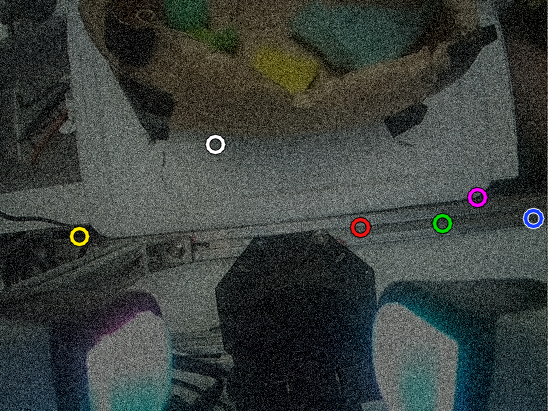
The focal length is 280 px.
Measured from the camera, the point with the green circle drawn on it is 262 millimeters away.
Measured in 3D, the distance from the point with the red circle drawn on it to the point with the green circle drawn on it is 81 millimeters.
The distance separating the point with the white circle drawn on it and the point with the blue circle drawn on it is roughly 327 millimeters.
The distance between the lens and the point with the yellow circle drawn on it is 292 millimeters.
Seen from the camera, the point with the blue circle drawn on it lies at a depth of 259 millimeters.
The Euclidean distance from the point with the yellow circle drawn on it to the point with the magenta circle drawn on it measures 405 millimeters.
